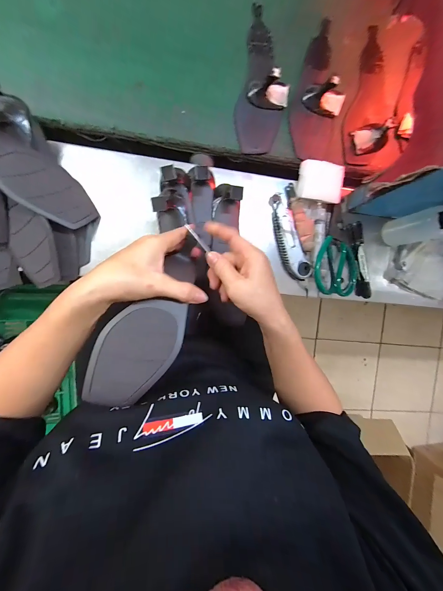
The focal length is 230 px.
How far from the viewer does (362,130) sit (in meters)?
0.43

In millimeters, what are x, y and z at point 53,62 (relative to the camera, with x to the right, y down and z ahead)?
(-251, -349, 350)

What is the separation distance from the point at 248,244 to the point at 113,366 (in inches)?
8.16

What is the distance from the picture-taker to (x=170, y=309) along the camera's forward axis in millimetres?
270

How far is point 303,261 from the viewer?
15.77 inches

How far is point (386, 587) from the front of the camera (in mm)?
153

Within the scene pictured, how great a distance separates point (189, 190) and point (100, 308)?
0.23 metres

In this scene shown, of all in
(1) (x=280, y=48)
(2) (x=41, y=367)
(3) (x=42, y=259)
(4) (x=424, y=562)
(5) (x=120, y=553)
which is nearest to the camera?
(5) (x=120, y=553)

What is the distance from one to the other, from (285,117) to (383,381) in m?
1.81

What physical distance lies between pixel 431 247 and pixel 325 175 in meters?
0.23

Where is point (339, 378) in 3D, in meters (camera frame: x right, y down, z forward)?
(0.695, 0.490, 1.383)

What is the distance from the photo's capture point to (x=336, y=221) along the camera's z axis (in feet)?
1.34

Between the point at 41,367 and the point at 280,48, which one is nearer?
the point at 41,367

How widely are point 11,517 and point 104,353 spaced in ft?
0.42

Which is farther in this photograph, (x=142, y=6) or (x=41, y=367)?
(x=142, y=6)

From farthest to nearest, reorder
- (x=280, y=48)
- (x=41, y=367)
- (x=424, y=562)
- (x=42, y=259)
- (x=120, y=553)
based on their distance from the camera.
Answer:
(x=280, y=48) → (x=42, y=259) → (x=41, y=367) → (x=424, y=562) → (x=120, y=553)

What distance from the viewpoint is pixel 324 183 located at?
0.39 metres

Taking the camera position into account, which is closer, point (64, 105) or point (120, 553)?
point (120, 553)

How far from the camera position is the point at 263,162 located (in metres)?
0.41

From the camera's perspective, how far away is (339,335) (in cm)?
144.7

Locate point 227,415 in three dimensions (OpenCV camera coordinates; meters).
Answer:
(0.005, 0.118, 0.229)

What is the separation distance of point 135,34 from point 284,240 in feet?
1.33

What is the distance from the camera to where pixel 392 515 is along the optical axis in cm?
20.5
